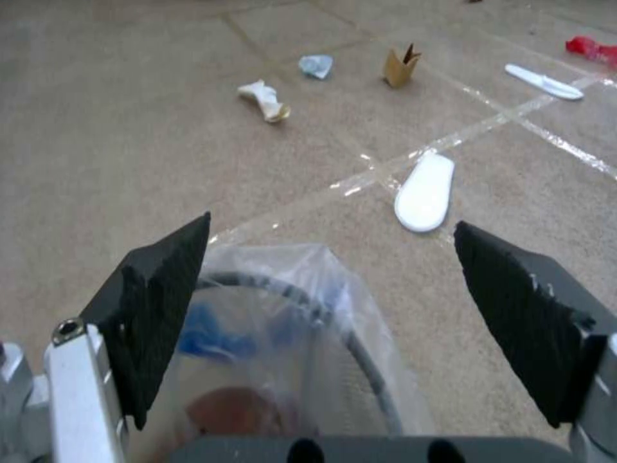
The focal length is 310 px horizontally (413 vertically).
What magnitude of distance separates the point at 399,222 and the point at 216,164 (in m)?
0.47

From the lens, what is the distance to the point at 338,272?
9.68 inches

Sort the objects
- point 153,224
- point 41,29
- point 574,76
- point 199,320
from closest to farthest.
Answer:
point 199,320
point 153,224
point 574,76
point 41,29

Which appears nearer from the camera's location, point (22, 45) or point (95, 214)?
point (95, 214)

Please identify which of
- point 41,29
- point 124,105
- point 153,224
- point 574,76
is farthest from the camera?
point 41,29

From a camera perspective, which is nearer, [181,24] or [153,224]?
[153,224]

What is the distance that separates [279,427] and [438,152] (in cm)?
77.3

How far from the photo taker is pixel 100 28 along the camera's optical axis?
1470 millimetres

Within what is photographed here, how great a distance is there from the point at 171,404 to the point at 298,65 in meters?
1.15

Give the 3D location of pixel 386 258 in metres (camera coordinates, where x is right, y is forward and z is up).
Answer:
(0.155, 0.631, -0.043)

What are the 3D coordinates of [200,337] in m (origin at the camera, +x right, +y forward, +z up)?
(-0.087, 0.248, -0.064)

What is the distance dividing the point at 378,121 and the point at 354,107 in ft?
0.32

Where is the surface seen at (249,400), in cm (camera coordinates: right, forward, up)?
(-5.3, 27.3, -11.2)

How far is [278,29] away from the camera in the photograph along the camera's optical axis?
150.5cm

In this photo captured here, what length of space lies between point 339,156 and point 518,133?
1.878 feet

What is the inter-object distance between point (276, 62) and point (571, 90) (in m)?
1.10

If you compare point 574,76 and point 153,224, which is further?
point 574,76

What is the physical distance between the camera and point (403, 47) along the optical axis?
138.0 centimetres

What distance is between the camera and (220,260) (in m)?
0.24

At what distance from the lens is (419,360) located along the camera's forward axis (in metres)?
0.50

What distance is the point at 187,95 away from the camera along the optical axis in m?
1.06

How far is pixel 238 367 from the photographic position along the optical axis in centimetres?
26.2

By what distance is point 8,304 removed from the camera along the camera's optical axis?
1.788ft
